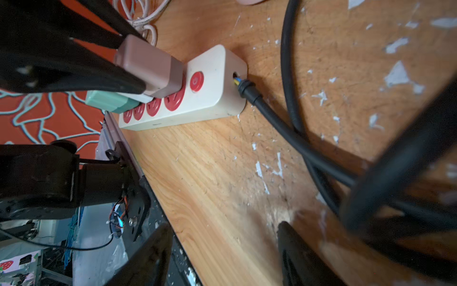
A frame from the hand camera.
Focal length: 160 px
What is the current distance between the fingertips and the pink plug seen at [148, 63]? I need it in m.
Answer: 0.117m.
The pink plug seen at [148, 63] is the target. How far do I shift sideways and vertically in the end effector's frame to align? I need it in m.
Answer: Left: 0.055m, then up: 0.082m.
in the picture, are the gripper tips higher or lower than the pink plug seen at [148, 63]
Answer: Lower.
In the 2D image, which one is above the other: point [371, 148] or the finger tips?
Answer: Point [371, 148].
